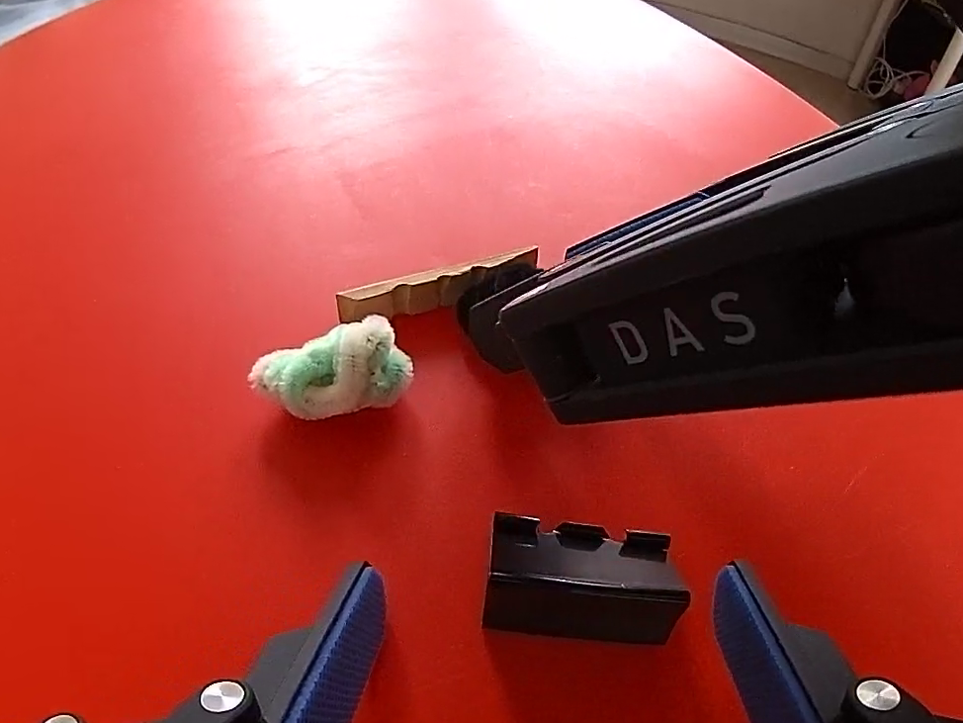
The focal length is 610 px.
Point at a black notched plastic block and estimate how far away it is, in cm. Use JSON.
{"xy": [584, 586], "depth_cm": 11.6}
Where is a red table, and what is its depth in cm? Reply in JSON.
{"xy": [169, 170], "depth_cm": 19.9}
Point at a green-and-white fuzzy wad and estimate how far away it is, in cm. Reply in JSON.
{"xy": [337, 383], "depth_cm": 13.7}
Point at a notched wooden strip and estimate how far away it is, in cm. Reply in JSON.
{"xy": [426, 294], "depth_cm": 16.9}
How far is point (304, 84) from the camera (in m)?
0.247
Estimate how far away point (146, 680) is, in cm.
10.4
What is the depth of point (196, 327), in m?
0.158
